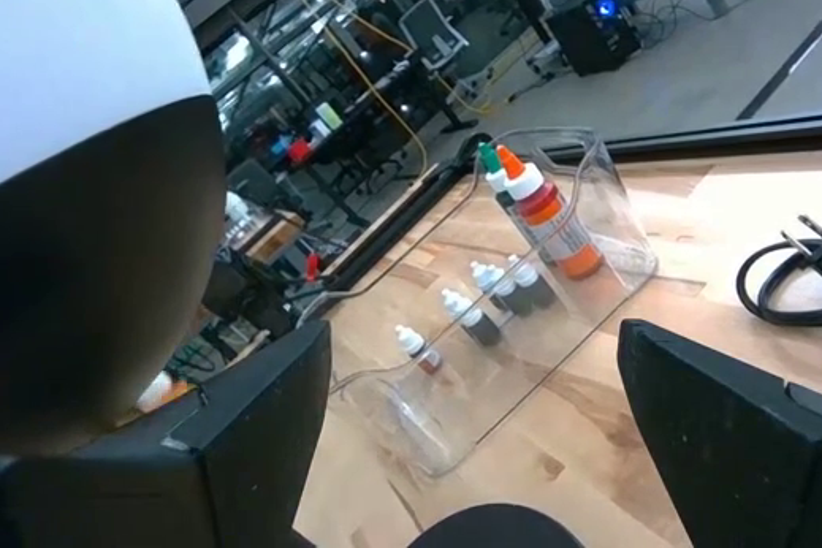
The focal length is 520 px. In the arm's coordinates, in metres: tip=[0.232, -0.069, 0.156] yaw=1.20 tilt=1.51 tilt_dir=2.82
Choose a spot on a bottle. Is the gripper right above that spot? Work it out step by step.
Bottle: pixel (537, 194)
Where the gripper would land: below the image
Offset right in the image ~ 0.014 m
Offset up in the image ~ 0.270 m
Image right, in the arm's axes = (cos(yaw), sin(yaw)) = (cos(1.20), sin(1.20)) = (0.362, 0.932)
Image up, in the arm's axes = (-sin(yaw), cos(yaw)) = (-0.932, 0.362)
Move = offset right * image right + offset up * image up = 0.014 * (0.362, 0.932) + 0.270 * (-0.932, 0.362) = (-0.247, 0.111) m
Goal = tip + move = (0.232, -0.069) + (-0.247, 0.111) = (-0.015, 0.042) m
Length of the move = sqrt((-0.247)**2 + 0.111**2) = 0.271 m
Lined up (within 0.02 m)? 0.271 >= 0.02, so no
